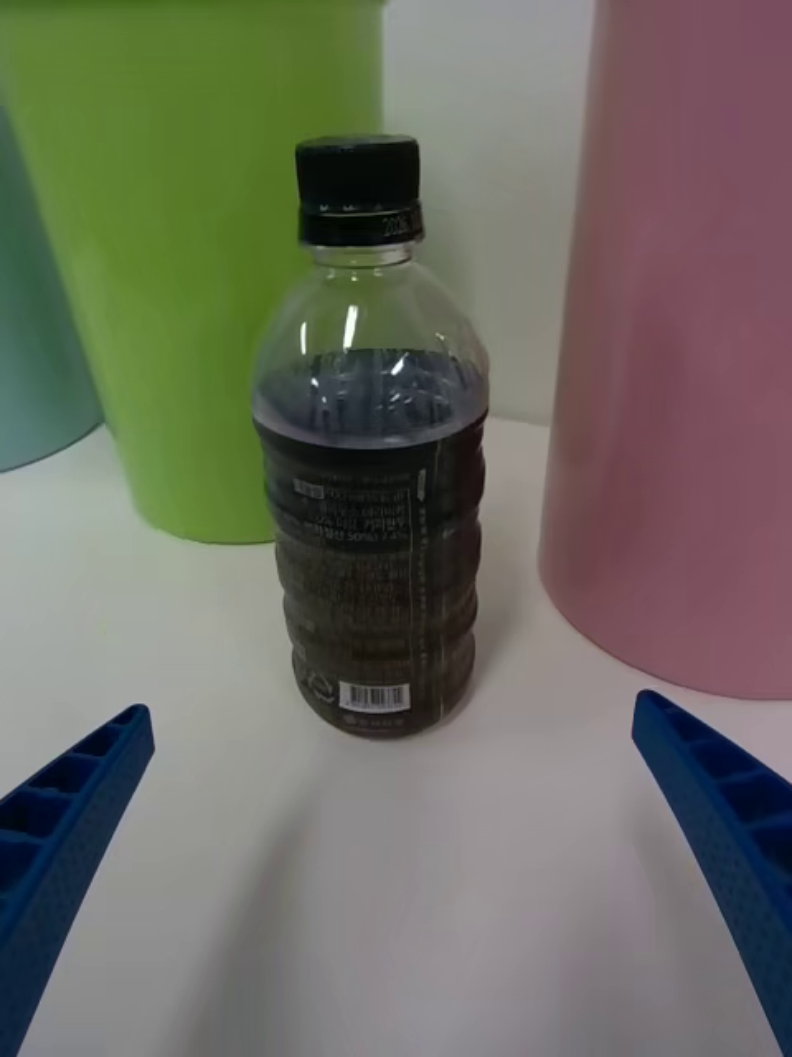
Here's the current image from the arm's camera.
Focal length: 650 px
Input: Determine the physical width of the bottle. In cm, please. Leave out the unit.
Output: 6.0
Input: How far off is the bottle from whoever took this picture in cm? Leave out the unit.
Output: 16.0
